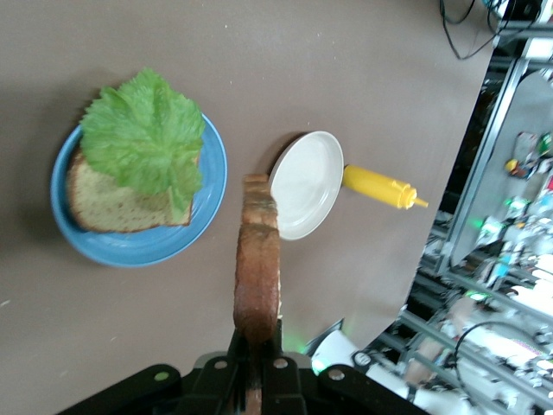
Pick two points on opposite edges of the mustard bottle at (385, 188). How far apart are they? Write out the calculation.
Real span ≈ 4.9 cm
Edge pixels: (381, 201), (389, 178)
Span in pixels = √((389 - 381)² + (201 - 178)²) = 24 px
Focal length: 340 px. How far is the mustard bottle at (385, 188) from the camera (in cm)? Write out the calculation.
Depth = focal length · real span / span in pixels = 340 · 4.9 / 24 = 69.4 cm
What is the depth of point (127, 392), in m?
0.101
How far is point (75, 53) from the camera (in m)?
0.305
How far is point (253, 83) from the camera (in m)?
0.469
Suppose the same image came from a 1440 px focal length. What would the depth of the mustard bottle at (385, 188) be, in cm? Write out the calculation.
Depth = focal length · real span / span in pixels = 1440 · 4.9 / 24 = 294.0 cm
